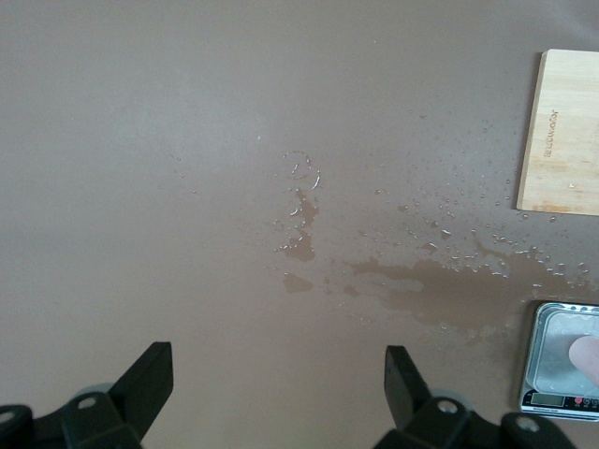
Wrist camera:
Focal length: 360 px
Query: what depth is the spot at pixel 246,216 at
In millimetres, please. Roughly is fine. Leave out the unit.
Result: 594
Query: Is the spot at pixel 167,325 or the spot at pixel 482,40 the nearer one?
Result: spot at pixel 482,40
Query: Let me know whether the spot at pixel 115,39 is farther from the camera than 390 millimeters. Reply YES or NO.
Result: YES.
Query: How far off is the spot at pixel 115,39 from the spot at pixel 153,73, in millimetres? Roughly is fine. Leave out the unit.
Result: 75
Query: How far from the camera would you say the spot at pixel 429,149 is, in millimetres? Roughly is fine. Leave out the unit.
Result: 570
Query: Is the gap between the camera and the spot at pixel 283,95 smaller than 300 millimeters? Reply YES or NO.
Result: NO.
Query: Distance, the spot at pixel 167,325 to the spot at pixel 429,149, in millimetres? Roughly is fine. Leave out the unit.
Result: 528
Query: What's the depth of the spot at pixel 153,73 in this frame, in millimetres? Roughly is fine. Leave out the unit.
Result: 562
